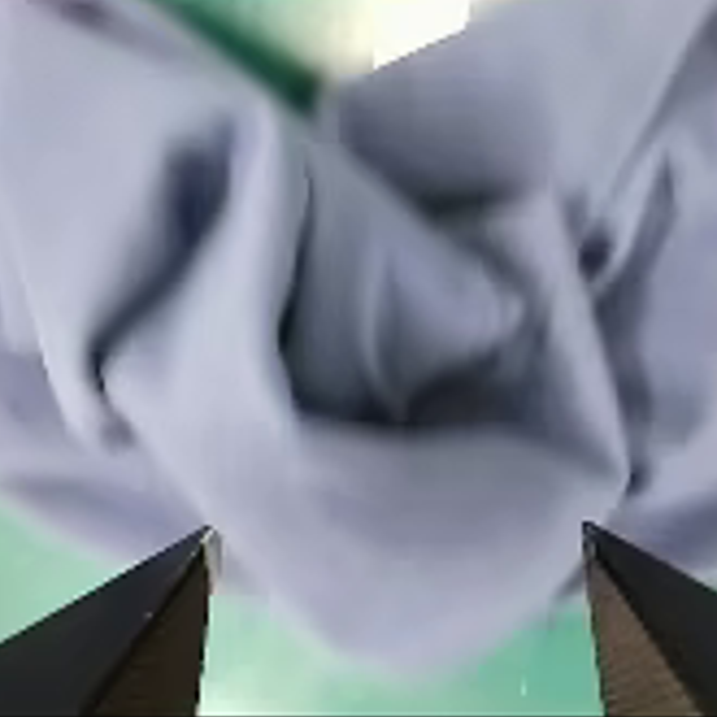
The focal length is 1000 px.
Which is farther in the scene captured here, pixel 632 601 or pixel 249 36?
pixel 249 36

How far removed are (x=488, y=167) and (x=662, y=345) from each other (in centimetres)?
6.0

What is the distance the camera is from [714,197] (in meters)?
0.23

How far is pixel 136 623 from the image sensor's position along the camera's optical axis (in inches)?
4.91

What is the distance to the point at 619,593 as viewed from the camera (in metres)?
0.15

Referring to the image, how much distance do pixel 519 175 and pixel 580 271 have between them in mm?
27

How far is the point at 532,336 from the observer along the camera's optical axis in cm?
24.0

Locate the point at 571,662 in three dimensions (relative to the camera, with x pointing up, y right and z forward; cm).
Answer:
(-8.3, 5.8, 26.9)

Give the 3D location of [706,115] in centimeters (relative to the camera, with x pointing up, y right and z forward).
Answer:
(5.4, 7.7, 22.7)

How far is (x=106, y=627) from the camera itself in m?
0.12

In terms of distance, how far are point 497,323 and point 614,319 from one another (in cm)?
3.0

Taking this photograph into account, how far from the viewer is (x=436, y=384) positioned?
0.805 feet

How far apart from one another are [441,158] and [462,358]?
0.05 metres

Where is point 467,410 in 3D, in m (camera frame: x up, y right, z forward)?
(-0.013, 0.027, 0.248)

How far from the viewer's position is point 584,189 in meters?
0.23

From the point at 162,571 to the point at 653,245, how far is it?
0.481 ft

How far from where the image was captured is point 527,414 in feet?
0.80

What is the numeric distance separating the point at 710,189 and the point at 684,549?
89 mm

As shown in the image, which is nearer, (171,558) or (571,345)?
(171,558)

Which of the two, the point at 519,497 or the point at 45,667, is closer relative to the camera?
the point at 45,667

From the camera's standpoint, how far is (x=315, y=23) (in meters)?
0.25
